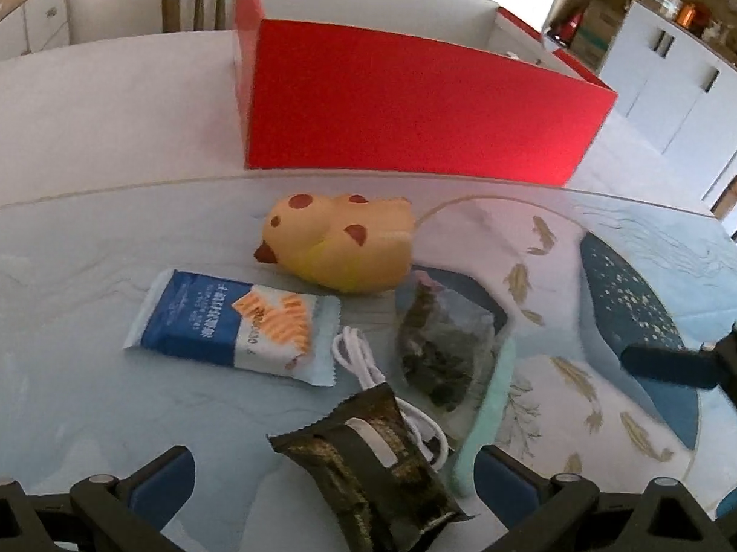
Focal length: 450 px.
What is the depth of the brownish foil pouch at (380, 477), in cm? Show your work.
Real size: about 3.9 cm
Edges: (330, 507), (421, 453)
Size in pixels = sqrt((421 - 330)^2 + (507 - 453)^2) = 106 px
Distance = focal length * real size / size in pixels = 450 * 3.9 / 106 = 16.6 cm
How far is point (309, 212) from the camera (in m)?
0.202
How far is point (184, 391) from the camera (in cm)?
19.2
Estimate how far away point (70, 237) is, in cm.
22.7
